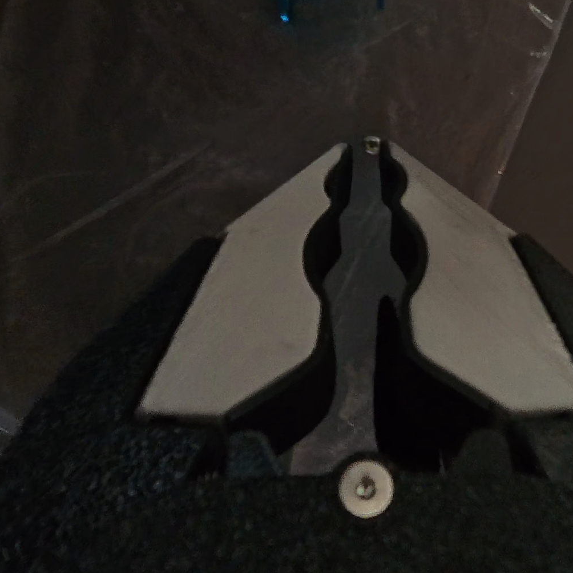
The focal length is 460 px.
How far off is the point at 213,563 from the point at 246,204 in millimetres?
123

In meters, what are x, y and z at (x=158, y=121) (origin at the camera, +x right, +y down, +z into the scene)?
(-0.043, -0.058, 0.160)

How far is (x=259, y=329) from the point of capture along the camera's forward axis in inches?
3.16

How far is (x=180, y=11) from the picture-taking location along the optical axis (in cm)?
14.6

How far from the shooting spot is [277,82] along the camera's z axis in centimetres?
14.8

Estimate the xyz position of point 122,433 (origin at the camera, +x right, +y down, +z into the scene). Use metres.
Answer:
(-0.020, 0.018, 0.071)

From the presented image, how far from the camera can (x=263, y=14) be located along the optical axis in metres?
0.142

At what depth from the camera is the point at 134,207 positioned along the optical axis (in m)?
0.171

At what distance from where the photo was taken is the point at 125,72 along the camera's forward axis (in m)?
0.156

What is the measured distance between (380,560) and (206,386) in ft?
0.110

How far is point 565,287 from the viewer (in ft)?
0.251

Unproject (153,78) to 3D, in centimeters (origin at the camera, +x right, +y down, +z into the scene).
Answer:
(-4.5, -7.2, 15.5)

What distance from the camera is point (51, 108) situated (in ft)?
0.542

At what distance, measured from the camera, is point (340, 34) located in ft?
0.456
